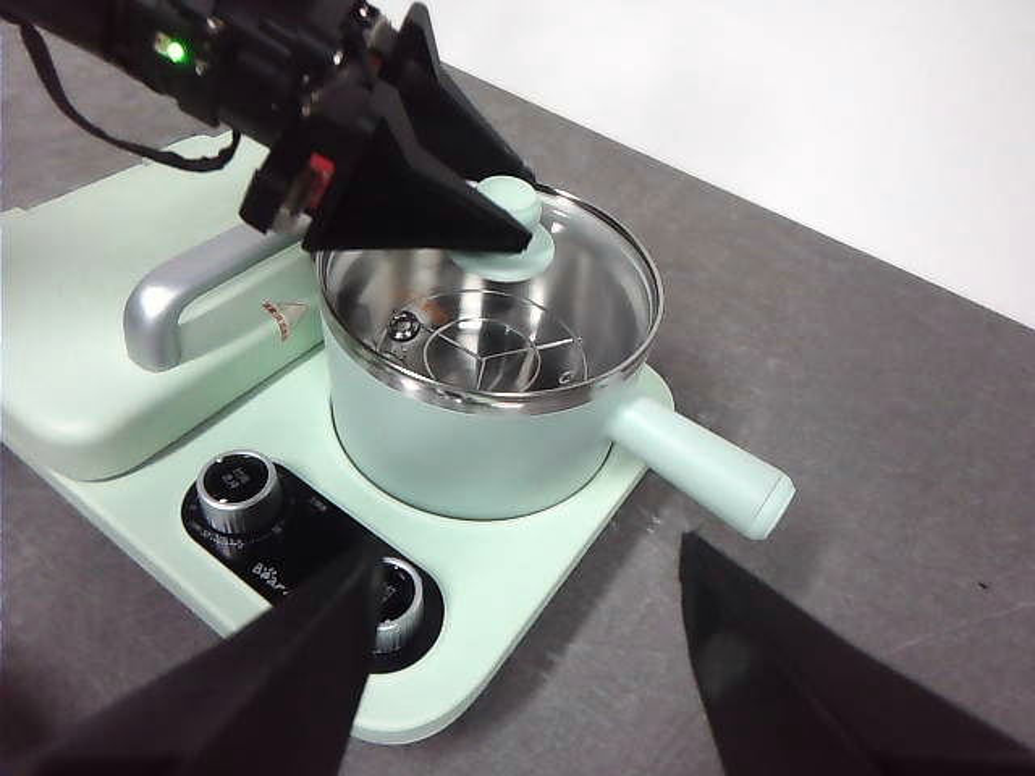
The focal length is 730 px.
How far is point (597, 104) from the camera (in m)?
0.743
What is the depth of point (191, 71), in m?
0.249
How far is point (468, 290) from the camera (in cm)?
38.3
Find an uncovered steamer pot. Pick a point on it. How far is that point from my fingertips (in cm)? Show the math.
Where the fingertips would meet: pixel (536, 560), depth ≈ 12.3 cm
Uncovered steamer pot: pixel (487, 395), depth ≈ 28.5 cm
Ahead = object depth − fingertip depth = 28.5 − 12.3 = 16.2 cm
Right of the fingertips ≈ -1.8 cm
Down from the fingertips ≈ -2.6 cm
Straight-line distance = √(ahead² + right² + down²) = √(16.2² + (-1.8)² + (-2.6)²) = 16.5 cm
